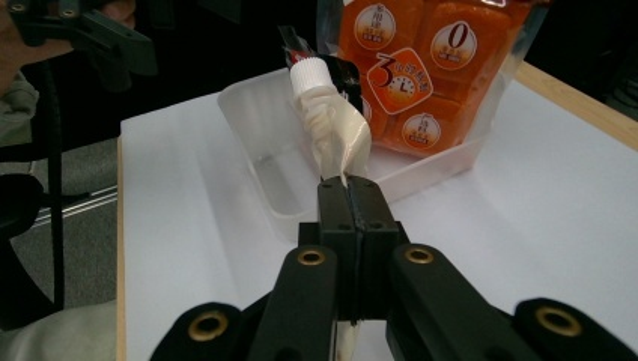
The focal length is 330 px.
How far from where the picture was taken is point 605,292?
0.244 meters

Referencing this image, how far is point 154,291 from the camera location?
10.87 inches

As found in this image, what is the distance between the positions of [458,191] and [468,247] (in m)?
0.062

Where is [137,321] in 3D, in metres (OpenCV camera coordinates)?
(-0.145, 0.113, 0.261)

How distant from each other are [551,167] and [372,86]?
7.92 inches

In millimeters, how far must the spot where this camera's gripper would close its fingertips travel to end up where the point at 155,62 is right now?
146

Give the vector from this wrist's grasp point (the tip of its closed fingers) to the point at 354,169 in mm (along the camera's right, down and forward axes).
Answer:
(4, -10, 2)

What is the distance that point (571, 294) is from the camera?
24.5cm

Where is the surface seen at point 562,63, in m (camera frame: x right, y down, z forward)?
(1.030, -0.493, 1.373)

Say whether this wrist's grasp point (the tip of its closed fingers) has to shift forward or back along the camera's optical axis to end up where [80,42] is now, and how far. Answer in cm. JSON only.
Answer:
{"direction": "forward", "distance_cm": 7.3}

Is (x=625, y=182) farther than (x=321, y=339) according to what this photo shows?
Yes

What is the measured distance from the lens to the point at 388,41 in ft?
0.931

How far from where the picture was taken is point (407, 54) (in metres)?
0.284

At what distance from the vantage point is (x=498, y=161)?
0.340 metres

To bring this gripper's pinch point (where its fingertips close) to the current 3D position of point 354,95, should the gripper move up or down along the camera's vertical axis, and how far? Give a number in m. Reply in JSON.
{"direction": "up", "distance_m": 0.067}

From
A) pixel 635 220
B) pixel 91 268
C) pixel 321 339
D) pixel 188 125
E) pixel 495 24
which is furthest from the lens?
pixel 91 268

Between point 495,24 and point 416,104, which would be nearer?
point 495,24

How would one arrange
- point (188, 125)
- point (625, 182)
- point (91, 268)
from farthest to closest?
point (91, 268)
point (188, 125)
point (625, 182)

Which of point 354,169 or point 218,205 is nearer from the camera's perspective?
point 354,169

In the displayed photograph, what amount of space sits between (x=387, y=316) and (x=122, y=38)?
7.59 inches

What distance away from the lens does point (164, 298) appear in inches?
10.68

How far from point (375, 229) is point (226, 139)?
355 mm

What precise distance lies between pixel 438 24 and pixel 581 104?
0.918 feet

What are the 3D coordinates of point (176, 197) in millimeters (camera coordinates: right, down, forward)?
(-149, 18, 344)

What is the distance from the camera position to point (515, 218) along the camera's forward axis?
0.293 meters

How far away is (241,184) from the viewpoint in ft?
1.146

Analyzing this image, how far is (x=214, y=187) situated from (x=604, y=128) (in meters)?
0.443
